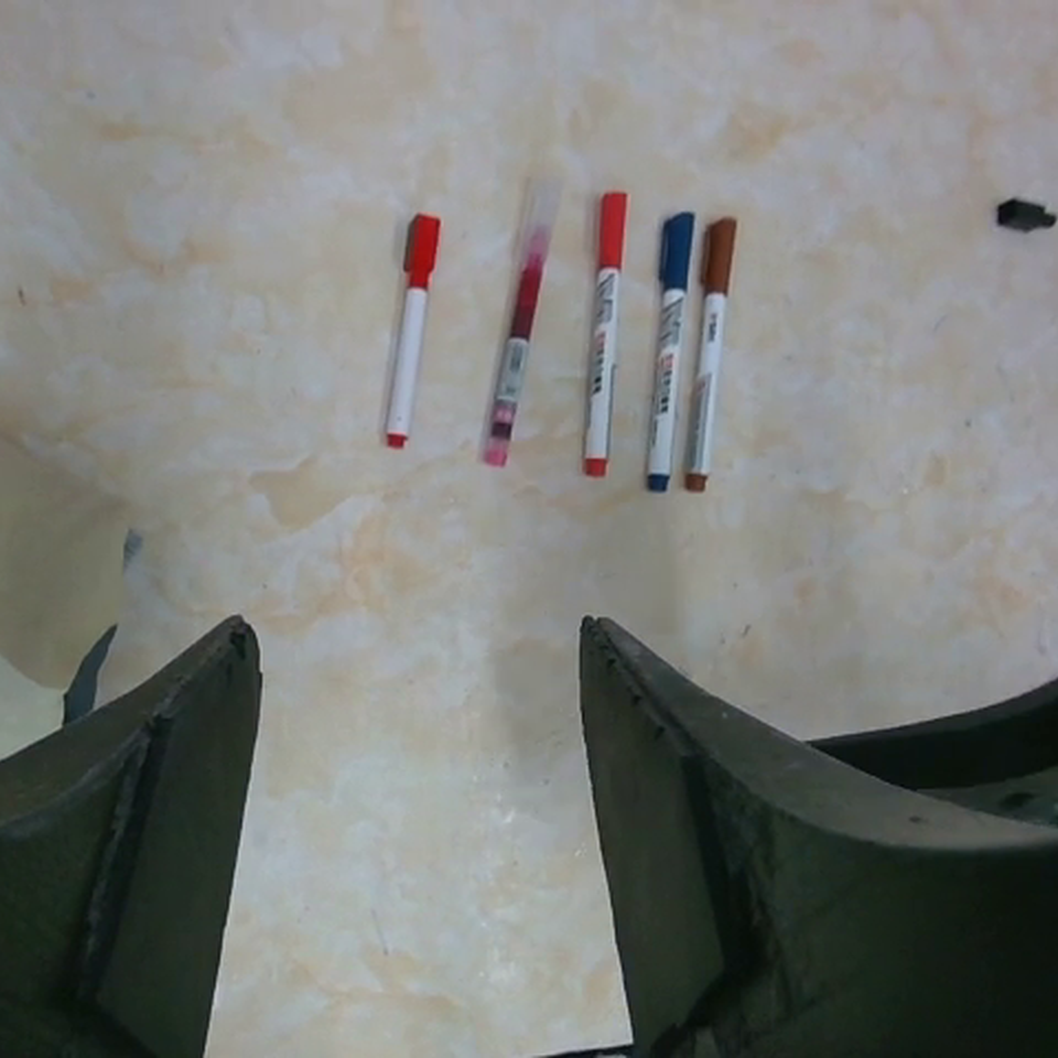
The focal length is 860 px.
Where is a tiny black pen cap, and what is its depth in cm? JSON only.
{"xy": [1023, 217], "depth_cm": 49.4}
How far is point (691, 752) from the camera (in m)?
0.088
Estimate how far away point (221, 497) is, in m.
0.357
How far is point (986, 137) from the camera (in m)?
0.502
